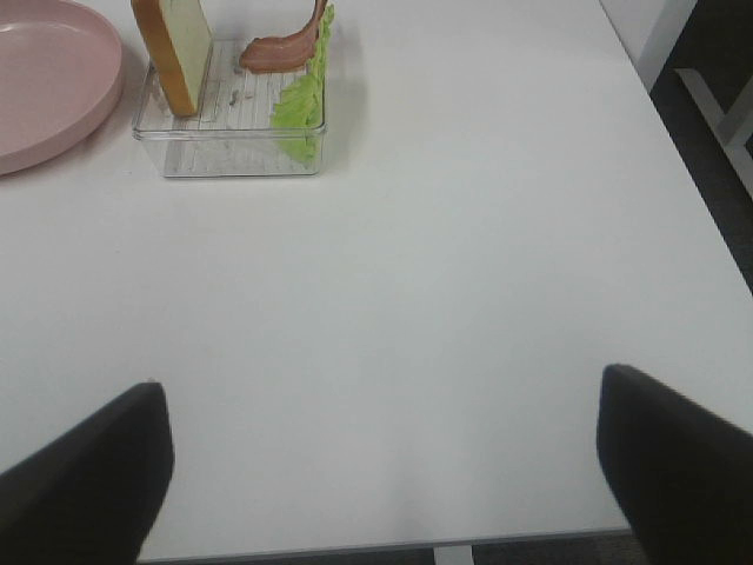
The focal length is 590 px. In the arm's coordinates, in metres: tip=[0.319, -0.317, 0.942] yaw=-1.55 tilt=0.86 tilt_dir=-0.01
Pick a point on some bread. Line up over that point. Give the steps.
Bread: pixel (173, 28)
Going straight down, the gripper lands at: (352, 519)
Offset right in the picture ≈ -0.135 m
Offset up in the picture ≈ 0.323 m
Picture right, in the arm's axes = (cos(yaw), sin(yaw)) = (cos(-1.55), sin(-1.55)) = (0.021, -1.000)
Picture up, in the arm's axes = (-sin(yaw), cos(yaw)) = (1.000, 0.021)
Move = offset right × picture right + offset up × picture up = -0.135 × (0.021, -1.000) + 0.323 × (1.000, 0.021) = (0.320, 0.142) m
Target = tip + move = (0.319, -0.317) + (0.320, 0.142) = (0.639, -0.175) m
Length of the move = √(0.320² + 0.142²) = 0.350 m
Lined up to begin with (within 0.02 m)? 0.350 ≥ 0.02, so no
